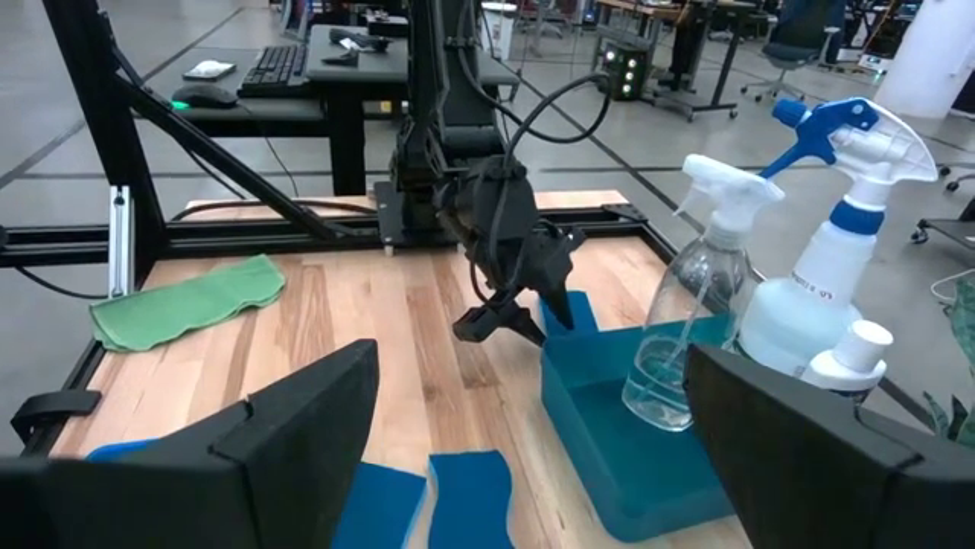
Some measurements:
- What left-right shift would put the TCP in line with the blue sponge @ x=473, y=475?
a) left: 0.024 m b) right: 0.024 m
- a)
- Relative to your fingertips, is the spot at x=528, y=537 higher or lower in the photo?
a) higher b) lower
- b)
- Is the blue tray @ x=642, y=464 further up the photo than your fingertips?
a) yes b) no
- b)
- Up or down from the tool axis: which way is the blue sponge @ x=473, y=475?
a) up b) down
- b)
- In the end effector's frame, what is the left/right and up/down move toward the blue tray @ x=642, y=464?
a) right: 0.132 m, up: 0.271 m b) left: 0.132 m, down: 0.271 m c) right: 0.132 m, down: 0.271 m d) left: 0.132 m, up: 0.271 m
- c)
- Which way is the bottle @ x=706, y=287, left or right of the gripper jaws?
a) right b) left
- a)
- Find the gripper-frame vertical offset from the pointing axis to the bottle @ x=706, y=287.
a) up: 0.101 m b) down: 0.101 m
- b)
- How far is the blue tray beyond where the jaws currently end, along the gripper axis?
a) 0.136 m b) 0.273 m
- b)
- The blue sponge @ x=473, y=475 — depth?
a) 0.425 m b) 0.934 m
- a)
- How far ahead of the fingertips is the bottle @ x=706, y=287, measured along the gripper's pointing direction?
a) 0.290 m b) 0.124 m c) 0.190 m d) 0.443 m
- a)
